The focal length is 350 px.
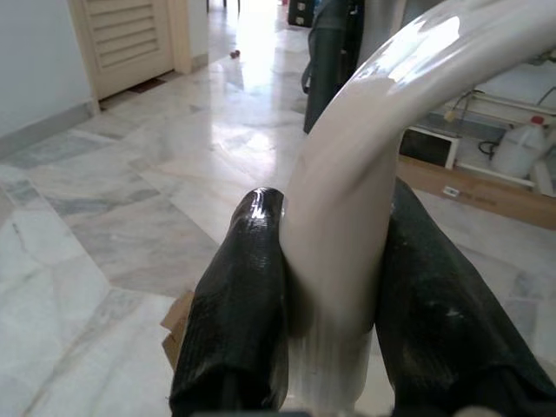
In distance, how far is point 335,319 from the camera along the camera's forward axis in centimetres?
6.8

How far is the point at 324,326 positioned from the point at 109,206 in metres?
1.19

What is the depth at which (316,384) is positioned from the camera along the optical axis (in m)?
0.08

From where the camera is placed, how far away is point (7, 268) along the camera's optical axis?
90.3 cm

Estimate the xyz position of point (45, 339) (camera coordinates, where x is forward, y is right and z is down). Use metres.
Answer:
(0.784, -0.527, 0.305)

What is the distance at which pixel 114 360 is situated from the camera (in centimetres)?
76.0

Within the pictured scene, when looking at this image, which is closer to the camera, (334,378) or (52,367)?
(334,378)

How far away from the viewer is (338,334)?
0.07 m

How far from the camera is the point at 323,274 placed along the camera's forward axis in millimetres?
62

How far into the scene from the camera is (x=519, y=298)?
977mm

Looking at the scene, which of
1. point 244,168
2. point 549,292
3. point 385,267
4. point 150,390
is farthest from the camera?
point 244,168

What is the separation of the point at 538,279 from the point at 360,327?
4.117ft

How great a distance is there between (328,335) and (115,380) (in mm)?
824

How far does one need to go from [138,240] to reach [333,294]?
1043mm

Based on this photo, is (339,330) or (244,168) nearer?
(339,330)

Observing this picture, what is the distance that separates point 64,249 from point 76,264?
0.239ft

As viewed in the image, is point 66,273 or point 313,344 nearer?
point 313,344

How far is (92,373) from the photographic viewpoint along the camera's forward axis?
2.417 feet

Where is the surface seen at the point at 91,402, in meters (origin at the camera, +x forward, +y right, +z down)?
(0.696, -0.376, 0.398)

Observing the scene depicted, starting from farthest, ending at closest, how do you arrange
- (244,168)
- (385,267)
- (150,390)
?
1. (244,168)
2. (150,390)
3. (385,267)

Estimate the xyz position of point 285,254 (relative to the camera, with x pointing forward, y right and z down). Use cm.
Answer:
(6.4, 0.1, 0.9)

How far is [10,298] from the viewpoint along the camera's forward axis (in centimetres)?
84.5

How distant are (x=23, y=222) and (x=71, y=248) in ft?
0.67
